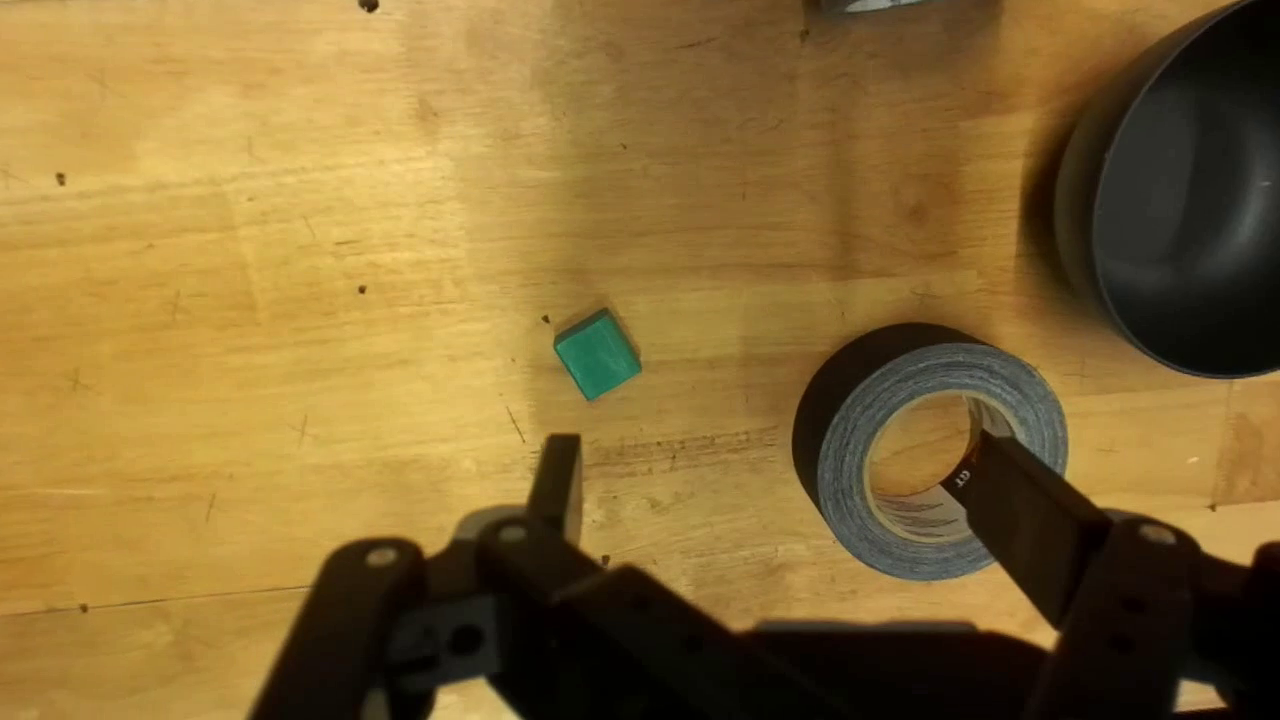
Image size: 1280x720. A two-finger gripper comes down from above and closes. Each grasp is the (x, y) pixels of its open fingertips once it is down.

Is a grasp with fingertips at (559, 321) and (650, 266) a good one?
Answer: No

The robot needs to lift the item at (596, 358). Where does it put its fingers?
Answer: [[552, 375], [642, 322]]

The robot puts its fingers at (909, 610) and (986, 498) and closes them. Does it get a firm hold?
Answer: No

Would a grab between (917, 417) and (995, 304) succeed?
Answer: Yes

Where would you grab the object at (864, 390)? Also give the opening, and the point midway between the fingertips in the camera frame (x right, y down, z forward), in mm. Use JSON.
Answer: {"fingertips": [[813, 535], [877, 468]], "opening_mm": 51, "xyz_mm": [110, 76, 401]}

